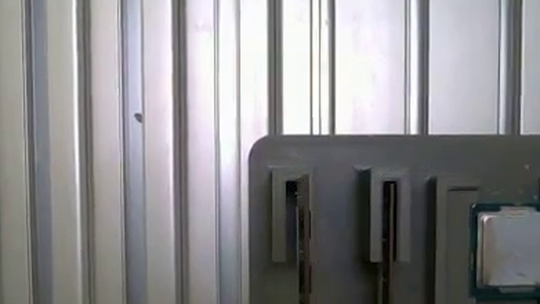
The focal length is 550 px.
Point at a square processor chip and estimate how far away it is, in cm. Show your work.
Position in the image: (517, 238)
Opposite edges: (517, 205), (517, 297)
Apparent span = 297 - 205 = 92 px
Real span ~ 3.6 cm
Distance = focal length * real span / apparent span = 550 * 3.6 / 92 = 21.5 cm
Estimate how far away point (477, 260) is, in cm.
21.1
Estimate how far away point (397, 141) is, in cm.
22.0
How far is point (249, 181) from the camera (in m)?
0.22
